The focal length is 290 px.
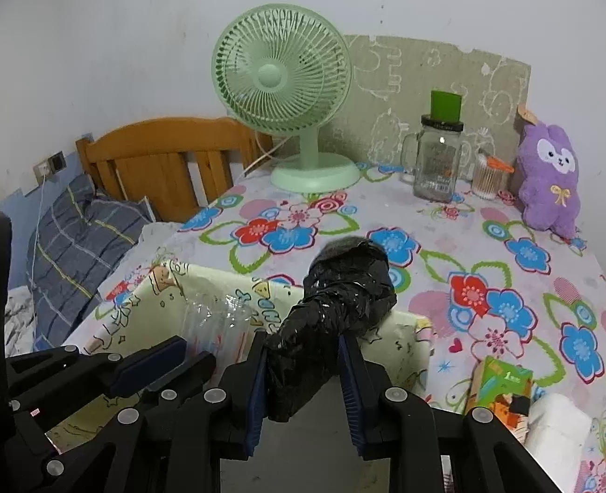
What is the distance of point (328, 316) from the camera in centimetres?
11.5

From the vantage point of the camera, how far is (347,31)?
0.455 metres

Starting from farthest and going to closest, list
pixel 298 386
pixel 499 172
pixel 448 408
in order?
pixel 499 172
pixel 448 408
pixel 298 386

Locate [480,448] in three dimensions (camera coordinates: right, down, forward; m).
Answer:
(0.045, 0.049, 0.048)

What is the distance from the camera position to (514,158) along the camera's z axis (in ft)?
1.500

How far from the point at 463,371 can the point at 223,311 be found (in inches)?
8.31

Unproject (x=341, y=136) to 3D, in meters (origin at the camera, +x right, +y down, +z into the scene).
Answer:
(0.083, -0.245, 0.602)

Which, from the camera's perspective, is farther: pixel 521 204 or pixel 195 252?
pixel 521 204

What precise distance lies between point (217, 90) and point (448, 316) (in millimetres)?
461

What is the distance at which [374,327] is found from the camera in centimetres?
15.7

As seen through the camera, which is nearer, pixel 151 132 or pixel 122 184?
pixel 151 132

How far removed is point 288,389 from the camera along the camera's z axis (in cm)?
10.2

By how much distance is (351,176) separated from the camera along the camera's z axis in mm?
519

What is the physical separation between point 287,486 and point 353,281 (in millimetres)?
148

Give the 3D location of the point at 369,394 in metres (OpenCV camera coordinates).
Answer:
(0.020, 0.043, 0.075)

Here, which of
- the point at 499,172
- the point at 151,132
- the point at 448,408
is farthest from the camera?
the point at 151,132

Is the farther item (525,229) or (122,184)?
(122,184)

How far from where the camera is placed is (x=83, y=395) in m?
0.089

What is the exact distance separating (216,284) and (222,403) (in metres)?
0.127

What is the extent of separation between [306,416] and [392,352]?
83 millimetres

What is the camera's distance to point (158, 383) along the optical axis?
107 millimetres

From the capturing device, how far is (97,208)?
866mm

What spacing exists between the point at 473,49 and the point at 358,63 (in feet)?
0.776
